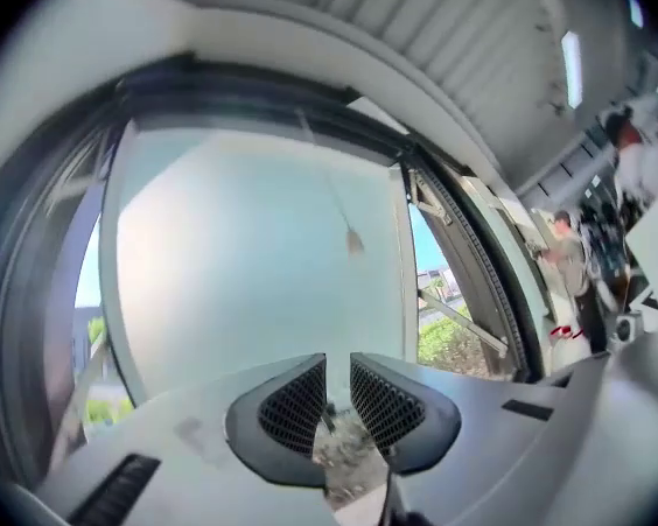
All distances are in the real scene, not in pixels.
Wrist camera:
Measured point to point, the point at x=337, y=134 and the point at x=253, y=398 are 56.4 centimetres apart.
The distance from the point at x=218, y=237 to the point at x=366, y=125 is 49.0 centimetres.
The point at x=267, y=212 lies at a distance from the point at x=461, y=134 of about 199.5 centimetres.
From where the picture was taken, the point at x=366, y=125 is about 43.0 centimetres away.
The point at x=267, y=212 appears at a camera distance of 38.4 centimetres.
Of the point at x=337, y=134 and the point at x=218, y=237, the one with the larger depth is the point at x=337, y=134.
